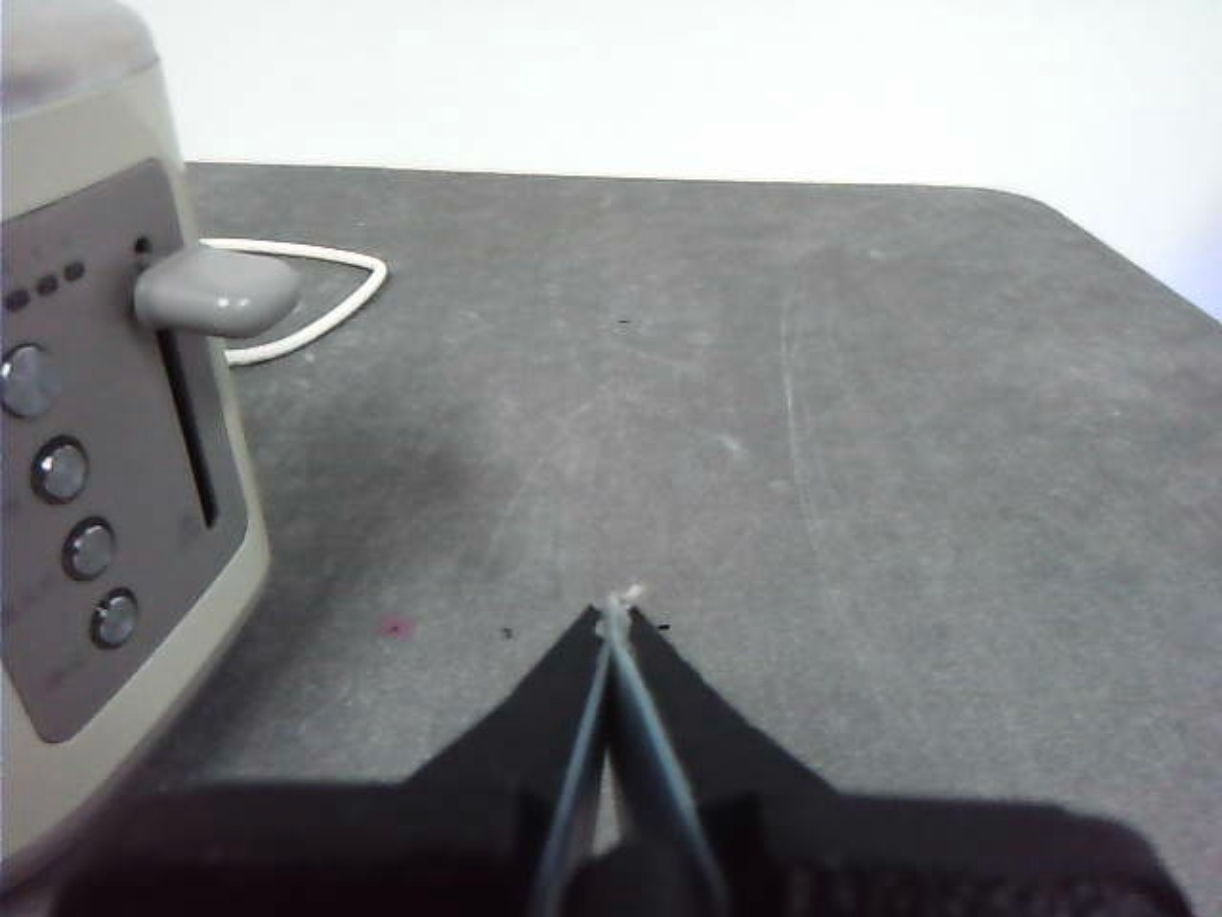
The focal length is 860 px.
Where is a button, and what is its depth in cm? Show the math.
Position in the image: (62, 470)
Endpoints: (60, 438), (60, 501)
Span in the image = 501 - 438 = 63 px
Actual span: about 1.3 cm
Depth = focal length * actual span / span in the image = 860 * 1.3 / 63 = 17.7 cm
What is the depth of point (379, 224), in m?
0.61
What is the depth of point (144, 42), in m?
0.20
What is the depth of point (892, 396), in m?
0.44
